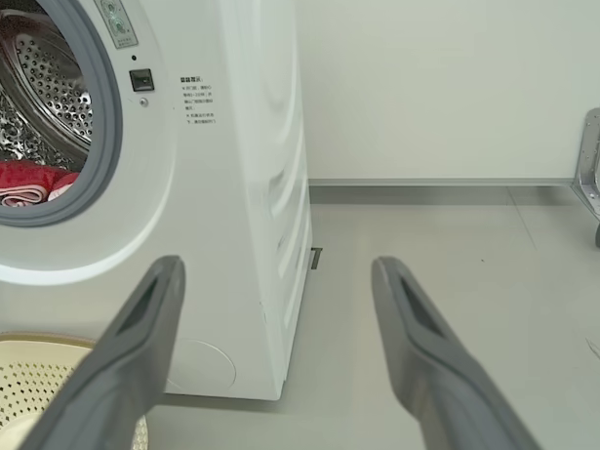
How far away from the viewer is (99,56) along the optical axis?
18.67 inches

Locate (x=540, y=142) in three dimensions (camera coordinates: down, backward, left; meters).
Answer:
(-0.174, -1.081, -0.507)

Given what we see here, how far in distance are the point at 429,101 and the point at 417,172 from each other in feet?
0.536

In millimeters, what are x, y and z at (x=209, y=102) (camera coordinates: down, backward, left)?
(-117, -468, 87)

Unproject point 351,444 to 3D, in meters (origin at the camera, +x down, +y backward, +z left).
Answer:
(0.292, -0.635, -0.070)

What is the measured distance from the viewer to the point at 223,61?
44.9 cm

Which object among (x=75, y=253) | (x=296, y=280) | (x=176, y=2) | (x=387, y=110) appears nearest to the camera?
(x=176, y=2)

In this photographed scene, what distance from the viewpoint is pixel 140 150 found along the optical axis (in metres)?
0.517

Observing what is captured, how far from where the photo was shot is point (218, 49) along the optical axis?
1.456 feet

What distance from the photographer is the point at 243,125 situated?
0.493m

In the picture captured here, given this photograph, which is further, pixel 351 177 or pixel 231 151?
pixel 351 177

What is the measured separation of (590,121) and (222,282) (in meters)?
0.875

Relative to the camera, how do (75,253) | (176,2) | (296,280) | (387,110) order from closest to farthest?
1. (176,2)
2. (75,253)
3. (296,280)
4. (387,110)

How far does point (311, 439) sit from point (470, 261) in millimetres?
537

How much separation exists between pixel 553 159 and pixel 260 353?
32.20 inches

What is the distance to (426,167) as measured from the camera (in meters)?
1.134

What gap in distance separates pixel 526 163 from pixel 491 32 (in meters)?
0.295

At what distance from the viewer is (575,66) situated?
0.994 meters

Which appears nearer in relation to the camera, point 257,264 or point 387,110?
point 257,264

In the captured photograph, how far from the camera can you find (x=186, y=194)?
1.699ft

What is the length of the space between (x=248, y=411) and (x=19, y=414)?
0.341 m

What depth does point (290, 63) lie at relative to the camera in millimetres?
763

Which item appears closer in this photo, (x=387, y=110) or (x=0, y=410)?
(x=0, y=410)
